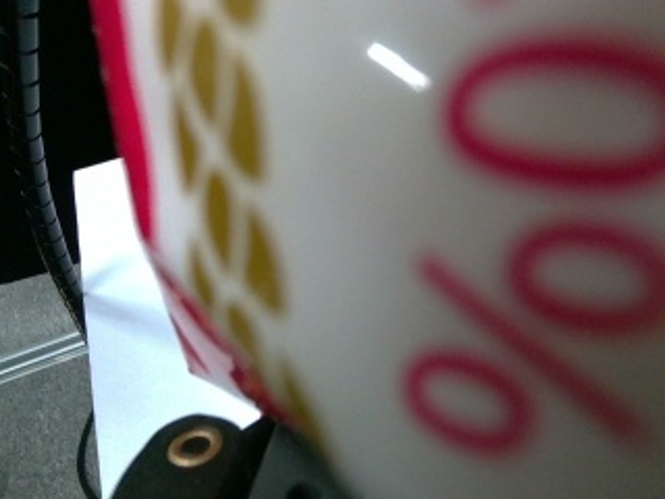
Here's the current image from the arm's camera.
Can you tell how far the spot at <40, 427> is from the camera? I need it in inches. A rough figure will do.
38 in
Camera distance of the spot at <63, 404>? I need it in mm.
1015 mm
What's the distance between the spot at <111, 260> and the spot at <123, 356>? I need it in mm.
82 mm
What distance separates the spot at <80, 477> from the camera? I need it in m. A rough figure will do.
0.89 m
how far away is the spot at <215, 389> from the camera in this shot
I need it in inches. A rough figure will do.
8 in
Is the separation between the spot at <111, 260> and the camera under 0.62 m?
yes
